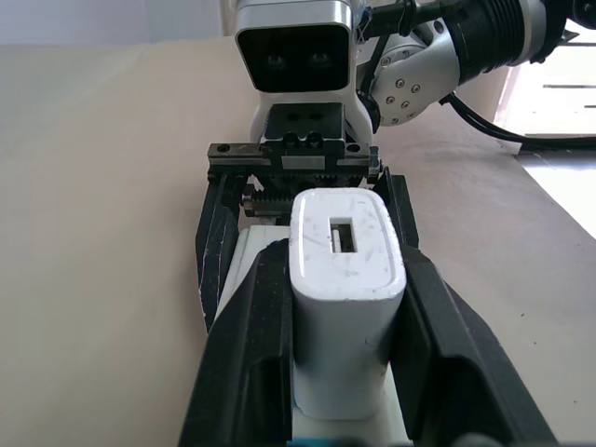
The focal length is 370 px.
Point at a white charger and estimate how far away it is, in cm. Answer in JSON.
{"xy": [345, 306], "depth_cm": 6.6}
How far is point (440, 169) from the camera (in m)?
0.279
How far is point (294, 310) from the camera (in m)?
0.072
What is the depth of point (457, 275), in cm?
19.2
